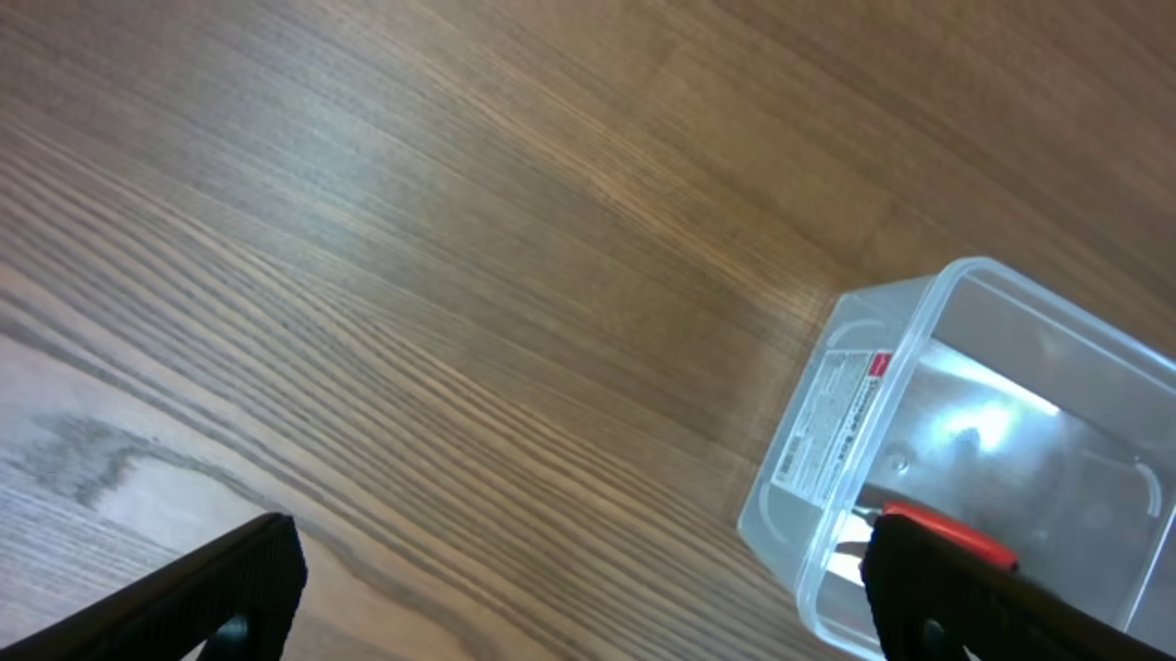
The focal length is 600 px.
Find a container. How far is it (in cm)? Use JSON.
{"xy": [982, 404], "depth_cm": 37.3}
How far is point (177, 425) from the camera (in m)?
0.298
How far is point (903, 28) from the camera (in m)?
0.361
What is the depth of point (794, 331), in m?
0.352
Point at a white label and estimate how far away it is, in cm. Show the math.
Location: (851, 369)
Opposite edges: (797, 494), (860, 351)
Apparent size = √((860 - 797)² + (494 - 351)²) = 156 px
Real size ≈ 7.8 cm
Depth = focal length × real size / apparent size = 600 × 7.8 / 156 = 30.0 cm
